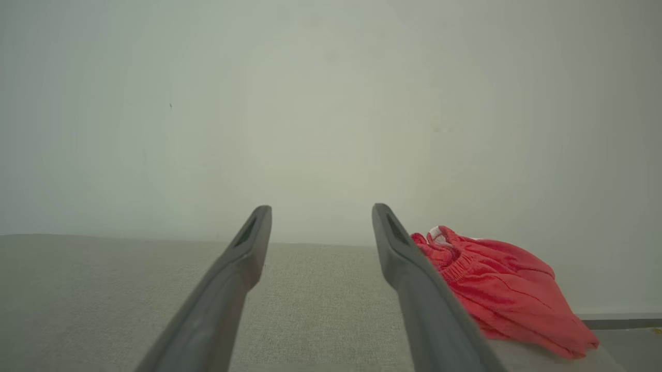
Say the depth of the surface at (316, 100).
The camera is 55.4 centimetres from the surface at (316, 100).

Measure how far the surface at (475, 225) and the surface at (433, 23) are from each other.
That's roughly 46.4 centimetres.

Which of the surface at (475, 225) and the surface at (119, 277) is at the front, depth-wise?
It's the surface at (119, 277).

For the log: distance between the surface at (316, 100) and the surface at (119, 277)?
About 47.2 centimetres apart.

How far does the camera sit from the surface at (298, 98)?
About 55.4 centimetres from the camera.

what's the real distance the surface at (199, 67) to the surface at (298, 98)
22.1 centimetres or so.

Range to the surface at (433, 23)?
About 49.9 centimetres from the camera.

